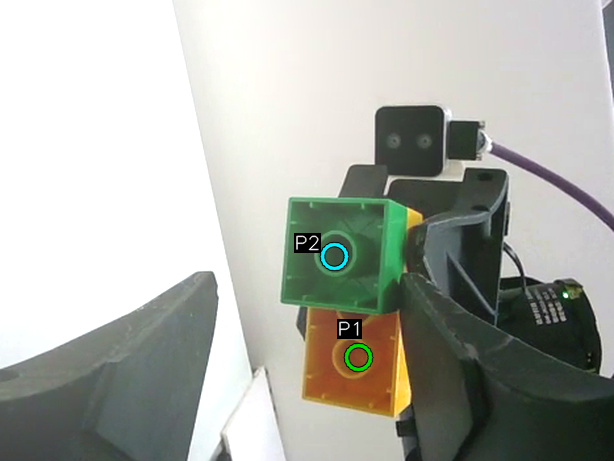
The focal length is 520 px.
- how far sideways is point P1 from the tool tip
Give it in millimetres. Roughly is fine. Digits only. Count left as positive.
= -13
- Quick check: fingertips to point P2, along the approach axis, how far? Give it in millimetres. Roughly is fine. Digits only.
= 11
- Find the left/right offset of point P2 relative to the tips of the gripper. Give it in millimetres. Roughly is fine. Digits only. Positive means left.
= -6
